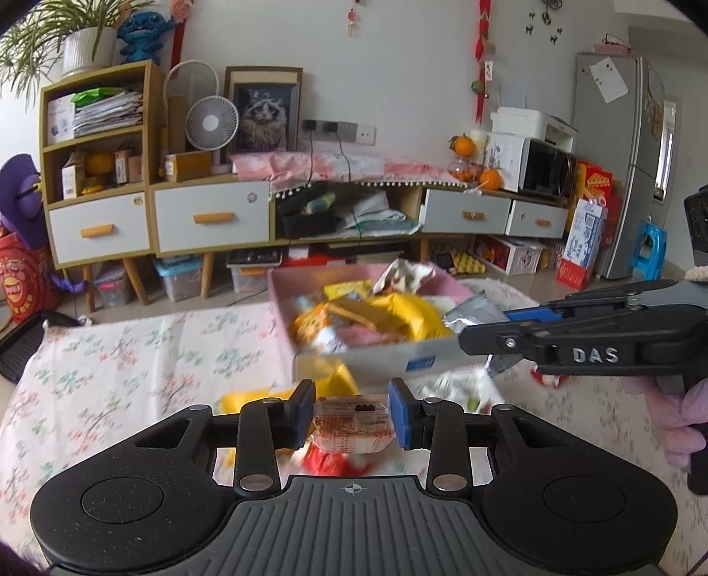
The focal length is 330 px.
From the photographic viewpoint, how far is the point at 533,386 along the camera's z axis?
32.1 centimetres

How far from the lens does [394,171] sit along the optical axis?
1097mm

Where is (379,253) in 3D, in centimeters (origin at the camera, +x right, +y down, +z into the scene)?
(9.0, -19.7, 122.6)

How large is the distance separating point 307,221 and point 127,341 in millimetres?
777

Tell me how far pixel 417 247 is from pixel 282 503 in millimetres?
1339

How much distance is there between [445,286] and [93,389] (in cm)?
46.6

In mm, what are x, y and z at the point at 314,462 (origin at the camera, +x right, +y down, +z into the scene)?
(-27, 103, 201)

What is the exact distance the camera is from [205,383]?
293 millimetres

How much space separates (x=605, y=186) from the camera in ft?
4.193

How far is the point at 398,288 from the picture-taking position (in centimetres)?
43.6

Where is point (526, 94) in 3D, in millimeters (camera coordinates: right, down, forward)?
(945, -1163, 1360)

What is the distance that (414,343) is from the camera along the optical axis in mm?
299

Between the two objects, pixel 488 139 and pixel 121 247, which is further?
pixel 488 139

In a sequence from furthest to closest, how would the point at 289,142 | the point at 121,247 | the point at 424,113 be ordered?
the point at 424,113, the point at 289,142, the point at 121,247

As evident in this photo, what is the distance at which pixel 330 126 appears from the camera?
3.726 ft

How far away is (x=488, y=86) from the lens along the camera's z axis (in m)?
1.270

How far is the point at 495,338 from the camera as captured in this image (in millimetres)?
171

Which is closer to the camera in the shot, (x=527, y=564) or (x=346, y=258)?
(x=527, y=564)

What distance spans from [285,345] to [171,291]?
2.929ft

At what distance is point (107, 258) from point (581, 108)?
2.568m

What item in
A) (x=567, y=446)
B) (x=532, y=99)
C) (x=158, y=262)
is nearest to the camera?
(x=567, y=446)

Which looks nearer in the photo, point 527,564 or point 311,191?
point 527,564

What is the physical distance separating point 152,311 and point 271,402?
1.063 m
